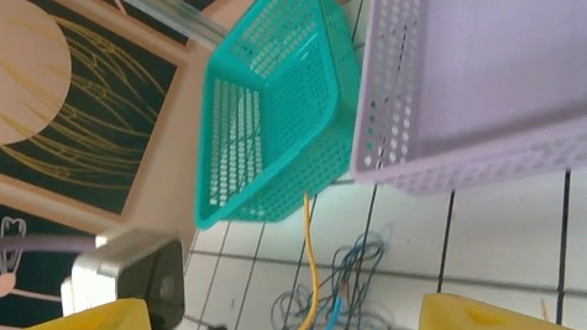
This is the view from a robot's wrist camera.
[INFO] the perforated lilac plastic basket located at <515, 56> lateral side: right
[INFO] depth of the perforated lilac plastic basket located at <515, 56>: 0.44 meters
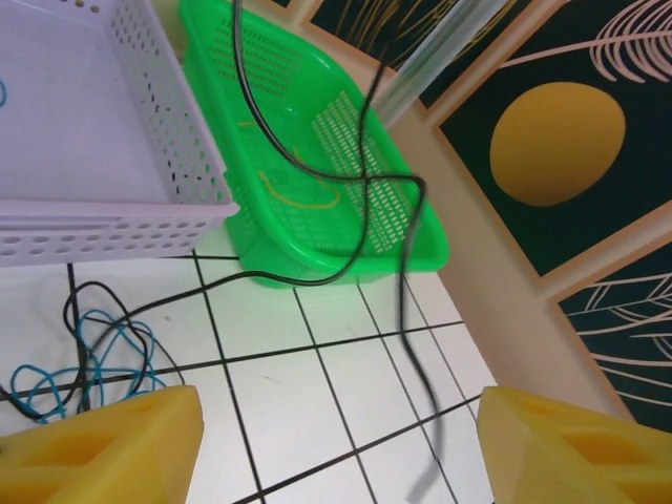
[INFO] the perforated lilac plastic basket located at <112, 167> lateral side: left
[INFO] depth of the perforated lilac plastic basket located at <112, 167>: 0.37 meters
